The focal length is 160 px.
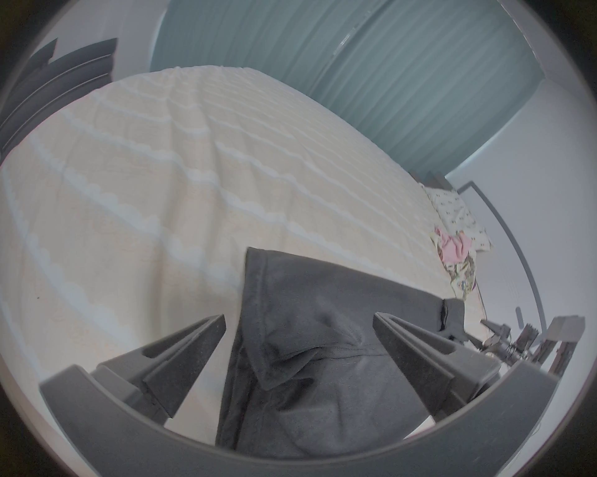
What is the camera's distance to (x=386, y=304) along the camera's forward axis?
7.57 inches

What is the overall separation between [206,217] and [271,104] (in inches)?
18.41

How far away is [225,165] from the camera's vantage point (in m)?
0.175

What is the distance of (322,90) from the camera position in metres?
1.004

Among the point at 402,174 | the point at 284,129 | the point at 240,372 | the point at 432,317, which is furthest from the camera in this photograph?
the point at 402,174

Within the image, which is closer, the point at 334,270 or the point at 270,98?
the point at 334,270

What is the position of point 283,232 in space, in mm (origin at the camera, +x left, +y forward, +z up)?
(15, 170, 6)

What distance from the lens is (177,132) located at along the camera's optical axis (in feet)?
0.522

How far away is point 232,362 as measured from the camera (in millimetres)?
89

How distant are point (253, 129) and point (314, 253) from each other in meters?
0.251

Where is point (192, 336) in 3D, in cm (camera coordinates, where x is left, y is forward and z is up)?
(4.7, 5.8, -4.4)

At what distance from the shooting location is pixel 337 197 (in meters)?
0.270

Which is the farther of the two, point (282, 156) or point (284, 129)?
point (284, 129)

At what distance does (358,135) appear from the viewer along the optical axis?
2.754 ft

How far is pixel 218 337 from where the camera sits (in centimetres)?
7.9

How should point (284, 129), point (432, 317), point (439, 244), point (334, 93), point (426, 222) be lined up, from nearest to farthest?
point (432, 317)
point (284, 129)
point (439, 244)
point (426, 222)
point (334, 93)

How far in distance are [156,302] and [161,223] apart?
64 millimetres

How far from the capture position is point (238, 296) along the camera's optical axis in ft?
0.381

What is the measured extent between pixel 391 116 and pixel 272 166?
1.537m

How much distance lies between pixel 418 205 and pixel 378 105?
3.352ft

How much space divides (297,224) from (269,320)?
0.359 feet

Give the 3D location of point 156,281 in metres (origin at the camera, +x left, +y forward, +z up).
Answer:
(0.100, 0.089, -0.030)

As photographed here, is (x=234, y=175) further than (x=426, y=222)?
No
